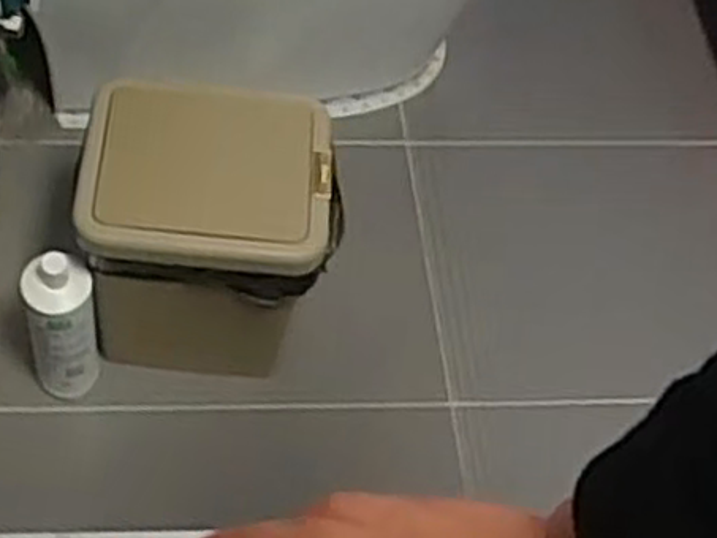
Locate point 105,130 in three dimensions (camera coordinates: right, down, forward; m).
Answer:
(-0.258, -0.141, 1.068)

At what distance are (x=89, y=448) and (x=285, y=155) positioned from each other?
501 millimetres

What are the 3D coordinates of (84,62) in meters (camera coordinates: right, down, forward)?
(-0.370, -0.280, 1.408)

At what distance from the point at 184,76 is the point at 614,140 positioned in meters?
0.64

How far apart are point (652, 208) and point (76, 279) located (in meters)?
0.92

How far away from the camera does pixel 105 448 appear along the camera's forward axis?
1347 mm

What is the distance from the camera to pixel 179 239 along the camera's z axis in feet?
3.45

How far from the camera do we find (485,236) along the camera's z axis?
5.429ft

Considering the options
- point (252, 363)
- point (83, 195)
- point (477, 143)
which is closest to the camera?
point (83, 195)

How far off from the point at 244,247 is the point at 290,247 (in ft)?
0.16

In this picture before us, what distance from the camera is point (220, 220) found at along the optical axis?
1.06 metres

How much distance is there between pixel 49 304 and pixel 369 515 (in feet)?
2.41

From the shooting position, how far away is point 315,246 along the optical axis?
1092 millimetres

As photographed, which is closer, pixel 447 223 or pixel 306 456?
pixel 306 456

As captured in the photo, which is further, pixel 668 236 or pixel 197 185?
pixel 668 236

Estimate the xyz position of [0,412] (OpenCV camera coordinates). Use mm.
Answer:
(-433, 174, 1262)

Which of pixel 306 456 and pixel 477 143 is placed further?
pixel 477 143

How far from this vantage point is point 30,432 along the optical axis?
4.249 feet

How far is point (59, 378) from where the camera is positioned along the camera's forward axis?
49.74 inches

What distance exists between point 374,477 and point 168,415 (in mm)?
286

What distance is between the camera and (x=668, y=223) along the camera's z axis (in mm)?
1673

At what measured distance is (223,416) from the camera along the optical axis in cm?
134.8

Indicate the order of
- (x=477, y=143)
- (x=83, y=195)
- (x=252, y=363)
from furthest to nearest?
(x=477, y=143)
(x=252, y=363)
(x=83, y=195)
